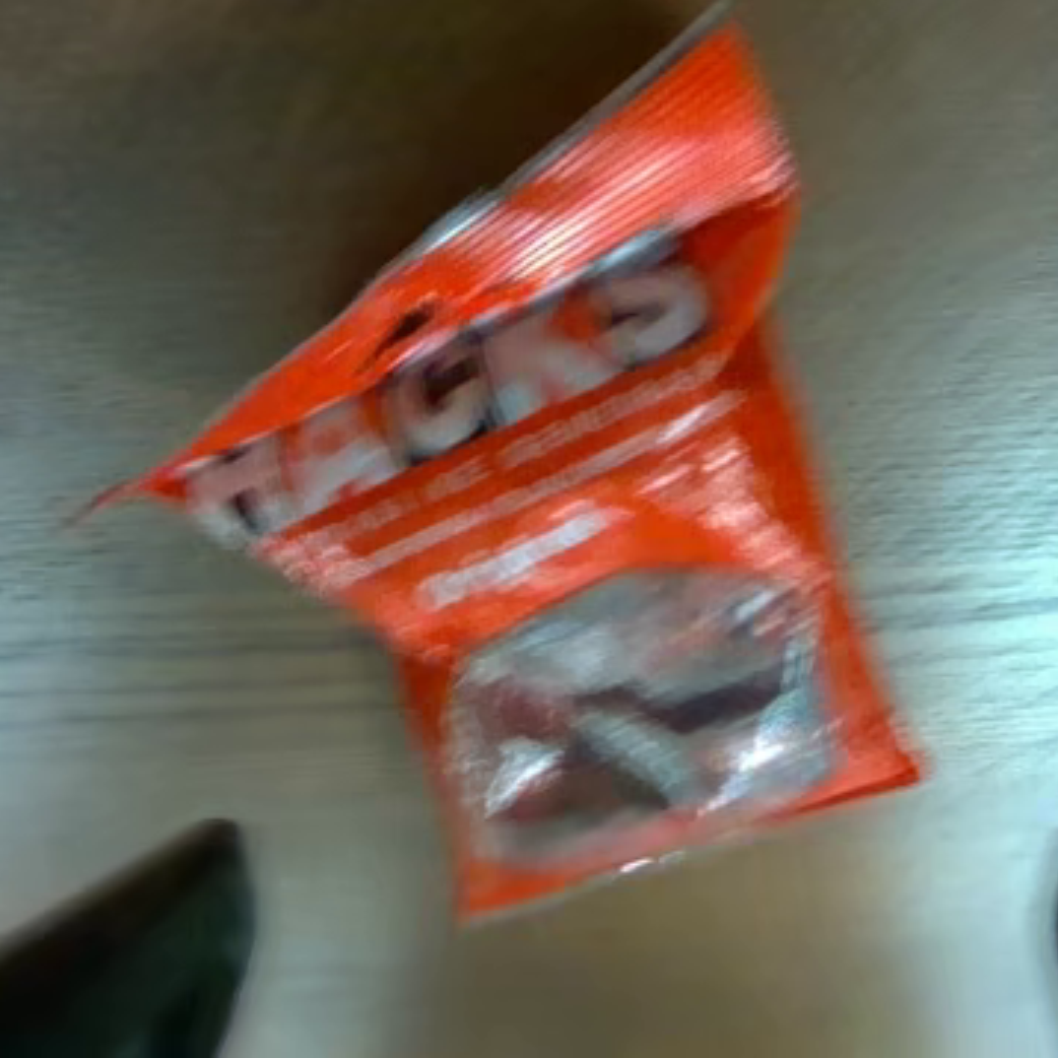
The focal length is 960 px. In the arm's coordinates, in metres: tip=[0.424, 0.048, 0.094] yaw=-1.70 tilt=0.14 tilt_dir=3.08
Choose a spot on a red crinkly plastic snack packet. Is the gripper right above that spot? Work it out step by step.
Red crinkly plastic snack packet: pixel (512, 468)
Where the gripper would land: (648, 418)
Gap right in the picture ≈ -0.021 m
Gap up in the picture ≈ 0.008 m, ignoring height (the point only appears below the landing spot because of the viewpoint)
Picture right, in the arm's axes = (cos(yaw), sin(yaw)) = (cos(-1.70), sin(-1.70)) = (-0.129, -0.992)
Picture up, in the arm's axes = (-sin(yaw), cos(yaw)) = (0.992, -0.129)
Move = gap right * picture right + gap up * picture up = -0.021 * (-0.129, -0.992) + 0.008 * (0.992, -0.129) = (0.011, 0.020) m
New position = tip + move = (0.424, 0.048) + (0.011, 0.020) = (0.435, 0.068) m
Length of the move = sqrt(0.011^2 + 0.020^2) = 0.023 m
Lined up (within 0.02 m)? 0.023 >= 0.02, so no
